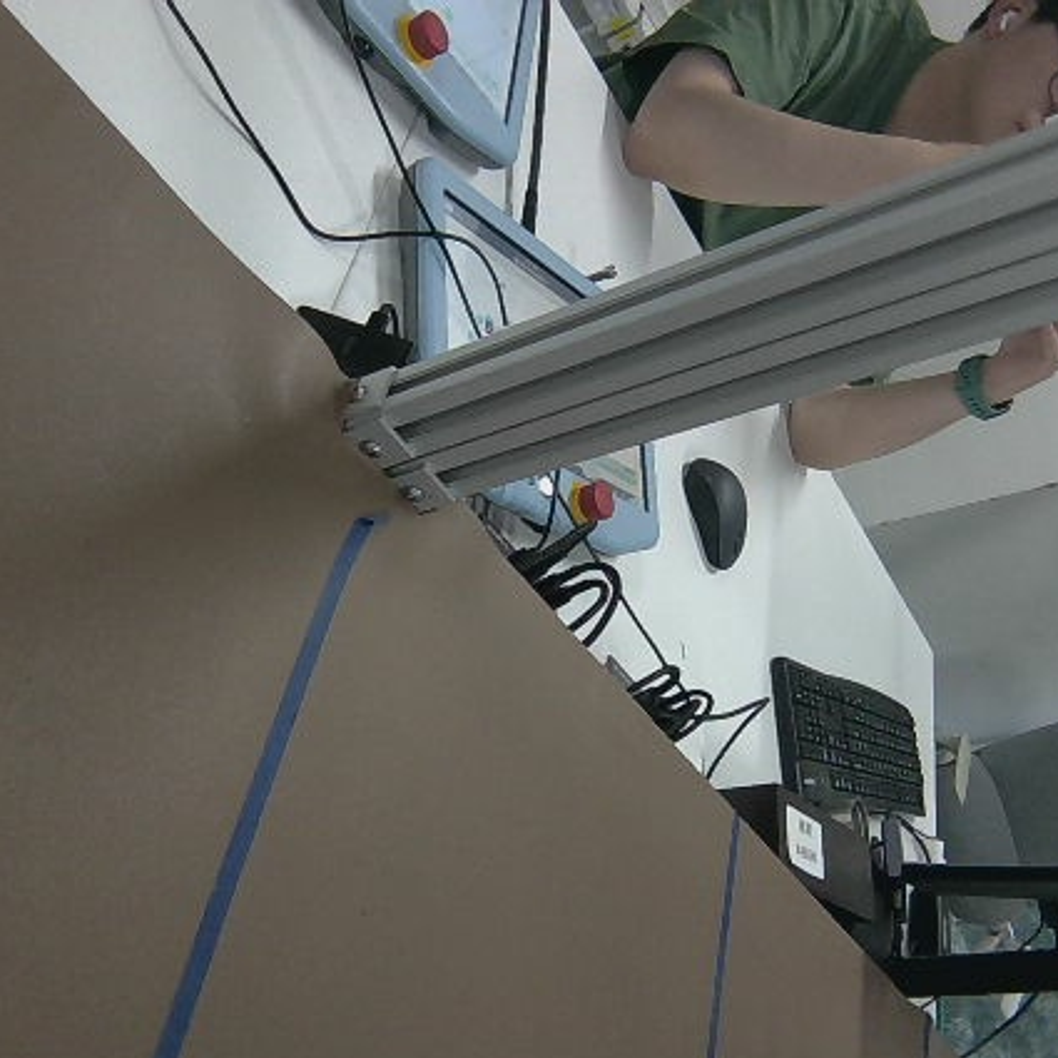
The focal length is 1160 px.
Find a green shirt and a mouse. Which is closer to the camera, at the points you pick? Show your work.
Green shirt: at (822, 60), depth ≈ 120.6 cm
Mouse: at (718, 504), depth ≈ 108.9 cm
Compare the depths: 108.9 < 120.6
Answer: mouse
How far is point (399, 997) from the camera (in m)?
0.490
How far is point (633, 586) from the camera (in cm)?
97.0
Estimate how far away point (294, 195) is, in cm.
69.9
